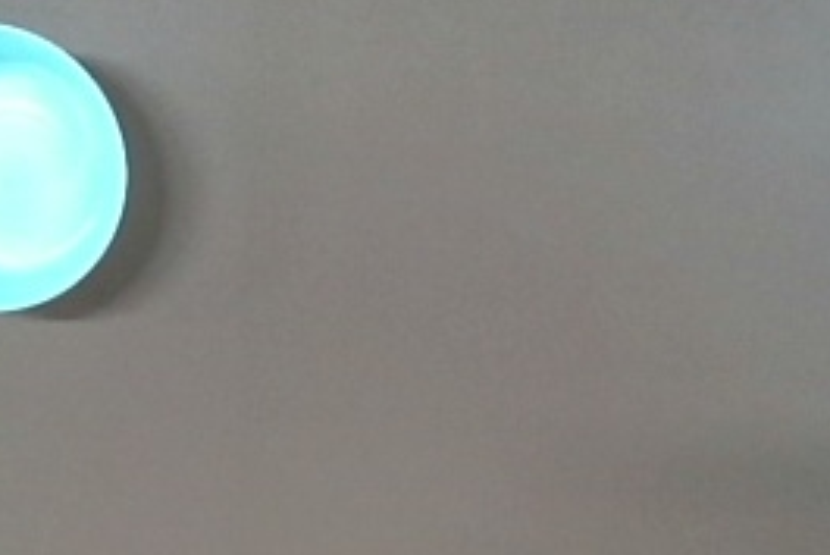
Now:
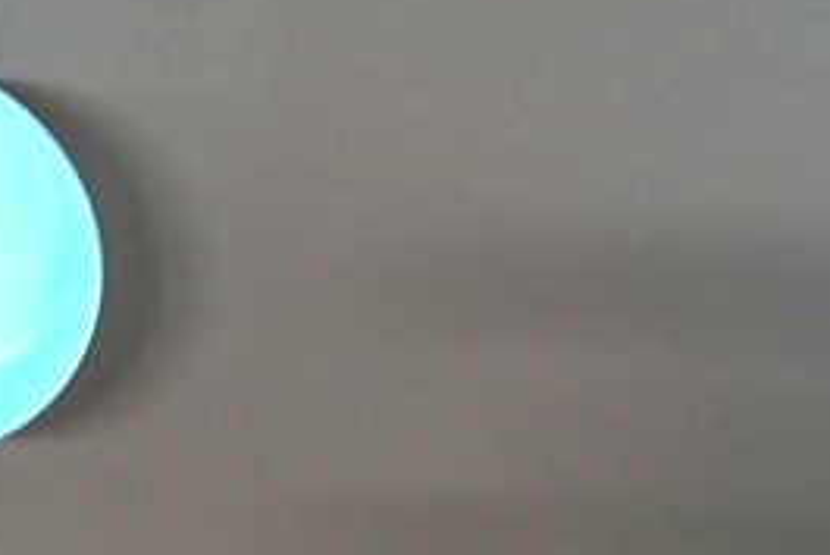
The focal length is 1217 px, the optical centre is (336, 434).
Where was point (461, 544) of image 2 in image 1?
[394, 396]
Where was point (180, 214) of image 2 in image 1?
[181, 147]
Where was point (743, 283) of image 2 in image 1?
[592, 190]
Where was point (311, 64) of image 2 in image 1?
[272, 37]
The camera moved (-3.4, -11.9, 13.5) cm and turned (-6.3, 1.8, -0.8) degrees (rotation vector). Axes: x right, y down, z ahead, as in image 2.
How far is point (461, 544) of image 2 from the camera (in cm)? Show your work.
Same point in image 1: (394, 396)
Lens distortion: small
Corrected for the turn = (394, 396) rotated by (6.3, -1.8, 0.8) degrees = (358, 262)
Shift in y = 262 − 544 = -282 px
Pixels from centre = 262 − 434 = -172 px
Depth = (focal length × move down − pixels from centre × move ahead) ÷ shift = (1217 × (-11.9) − (-172) × 13.5) ÷ (-282) = (-14482.3 − (-2322)) ÷ (-282) = -12160.3 ÷ (-282) = 43.1 cm
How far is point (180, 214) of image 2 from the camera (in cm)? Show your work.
Same point in image 1: (181, 147)
Lens distortion: small
Corrected for the turn = (181, 147) rotated by (6.3, -1.8, 0.8) degrees = (141, -3)
Shift in y = -3 − 214 = -217 px
Pixels from centre = -3 − 434 = -437 px
Depth = (focal length × move down − pixels from centre × move ahead) ÷ shift = (1217 × (-11.9) − (-437) × 13.5) ÷ (-217) = (-14482.3 − (-5899.5)) ÷ (-217) = -8582.8 ÷ (-217) = 39.6 cm
